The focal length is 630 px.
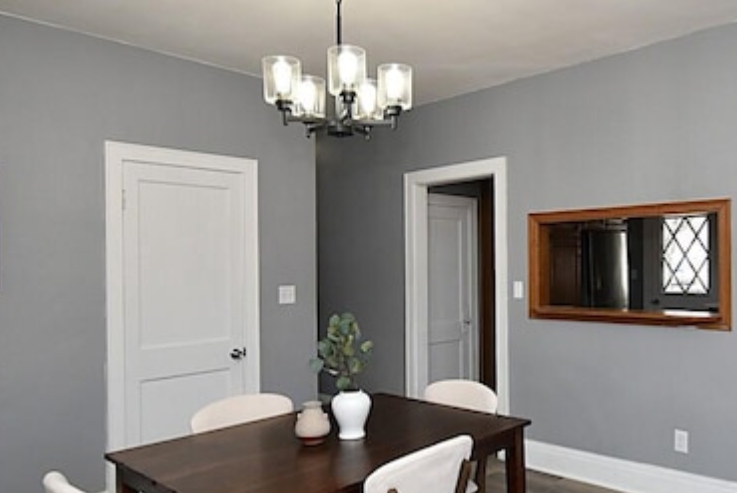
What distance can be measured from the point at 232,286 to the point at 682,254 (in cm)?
271

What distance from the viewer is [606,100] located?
3629mm

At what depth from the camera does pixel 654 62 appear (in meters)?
3.40

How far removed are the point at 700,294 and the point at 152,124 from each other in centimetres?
322

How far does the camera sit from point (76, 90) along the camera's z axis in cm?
362

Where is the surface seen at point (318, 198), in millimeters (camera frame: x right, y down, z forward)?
(-415, -426, 5801)

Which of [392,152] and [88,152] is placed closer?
[88,152]

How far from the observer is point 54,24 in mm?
3538

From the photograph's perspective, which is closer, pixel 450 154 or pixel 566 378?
pixel 566 378

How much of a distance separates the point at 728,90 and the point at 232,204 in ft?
9.74

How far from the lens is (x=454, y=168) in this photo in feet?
14.8

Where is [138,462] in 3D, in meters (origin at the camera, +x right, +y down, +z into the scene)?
(-0.71, 0.69, 2.12)

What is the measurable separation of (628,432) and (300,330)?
2.23 meters

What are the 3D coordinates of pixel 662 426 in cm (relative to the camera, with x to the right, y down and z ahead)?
(166, 102, 331)

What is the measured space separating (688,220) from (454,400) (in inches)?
64.6

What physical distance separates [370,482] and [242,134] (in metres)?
2.97

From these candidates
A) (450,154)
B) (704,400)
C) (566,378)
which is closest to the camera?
(704,400)

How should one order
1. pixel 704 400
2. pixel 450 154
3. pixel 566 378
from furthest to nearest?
pixel 450 154 > pixel 566 378 > pixel 704 400

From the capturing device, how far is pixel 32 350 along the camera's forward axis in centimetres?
343

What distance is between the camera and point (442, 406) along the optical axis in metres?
2.75

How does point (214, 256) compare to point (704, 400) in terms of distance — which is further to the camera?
point (214, 256)

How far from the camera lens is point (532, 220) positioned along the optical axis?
400 centimetres

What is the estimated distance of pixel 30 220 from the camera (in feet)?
11.3
